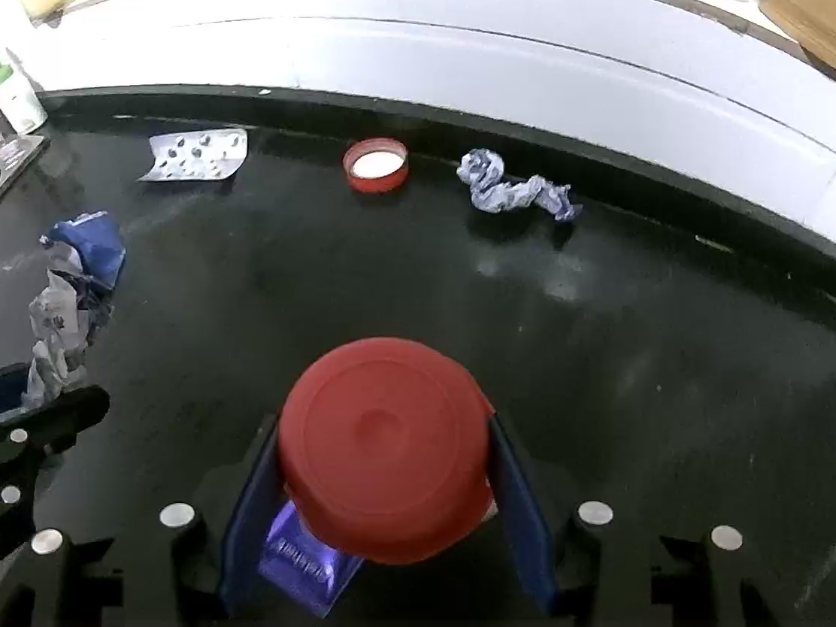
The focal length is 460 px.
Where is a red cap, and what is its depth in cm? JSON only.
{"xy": [386, 422], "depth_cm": 10.8}
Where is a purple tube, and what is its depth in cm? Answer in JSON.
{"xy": [311, 571], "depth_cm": 21.1}
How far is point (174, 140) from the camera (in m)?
0.402
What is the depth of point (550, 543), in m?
0.071
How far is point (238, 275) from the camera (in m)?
0.327
